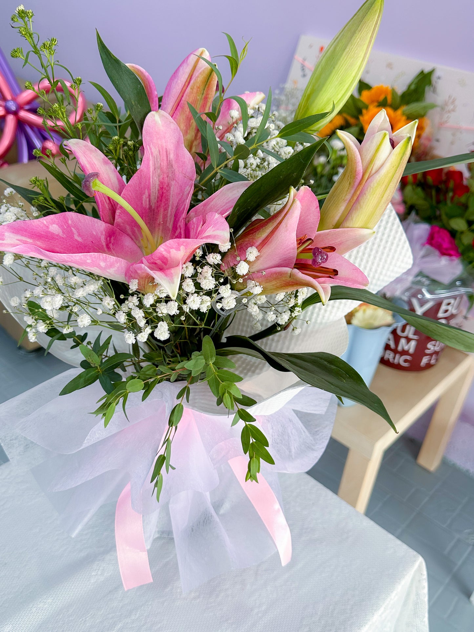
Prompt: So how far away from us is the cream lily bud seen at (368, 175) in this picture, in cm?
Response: 64.4 cm

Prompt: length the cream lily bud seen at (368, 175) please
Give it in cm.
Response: 11.3 cm

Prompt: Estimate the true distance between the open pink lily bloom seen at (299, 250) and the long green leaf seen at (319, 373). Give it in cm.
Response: 12.5 cm

